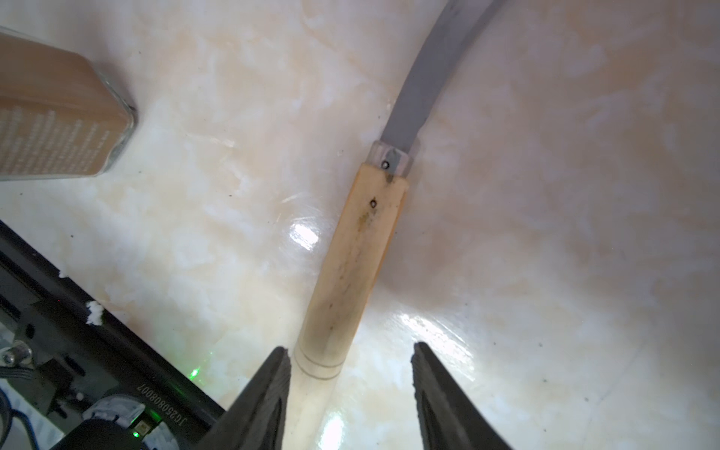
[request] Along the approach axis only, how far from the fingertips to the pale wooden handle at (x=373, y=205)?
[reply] The approach-axis offset between the TCP and the pale wooden handle is 2.1 cm.
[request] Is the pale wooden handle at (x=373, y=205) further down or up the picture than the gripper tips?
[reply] In the picture, the pale wooden handle at (x=373, y=205) appears further up.
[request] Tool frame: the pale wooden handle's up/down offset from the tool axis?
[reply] In the eye-in-hand camera, the up/down gap between the gripper's aim and the pale wooden handle is 5.1 cm up.
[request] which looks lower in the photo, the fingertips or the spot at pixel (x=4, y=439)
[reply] The spot at pixel (x=4, y=439) is lower in the photo.
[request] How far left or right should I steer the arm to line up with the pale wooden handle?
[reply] Measured sideways from the fingers, the position of the pale wooden handle is 0.7 cm right.
